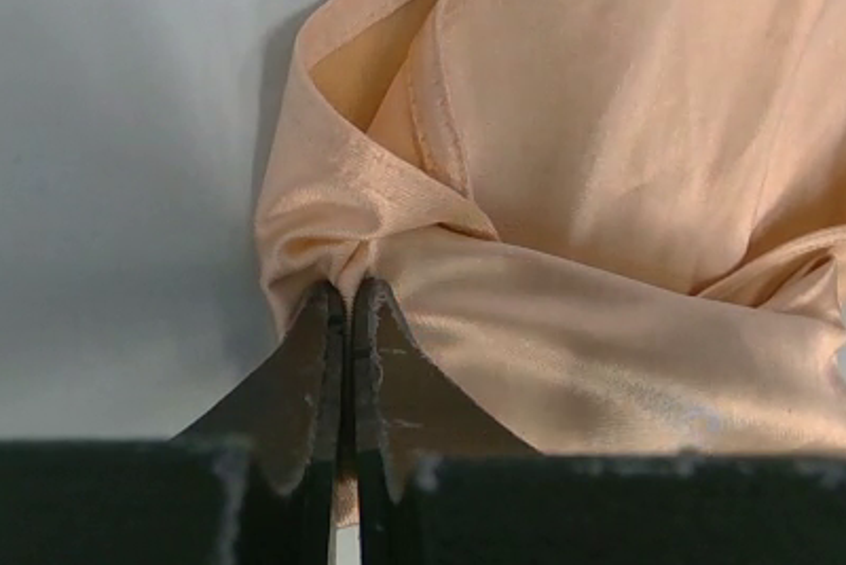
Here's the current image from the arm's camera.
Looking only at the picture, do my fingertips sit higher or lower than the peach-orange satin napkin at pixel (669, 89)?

In the picture, the fingertips appear lower than the peach-orange satin napkin at pixel (669, 89).

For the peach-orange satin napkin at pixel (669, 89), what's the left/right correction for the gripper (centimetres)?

Around 7.8 cm right.

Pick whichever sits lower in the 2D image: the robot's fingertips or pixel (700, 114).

In the 2D image, the robot's fingertips appear lower than pixel (700, 114).

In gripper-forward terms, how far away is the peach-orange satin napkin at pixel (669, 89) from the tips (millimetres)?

Still 63 mm.

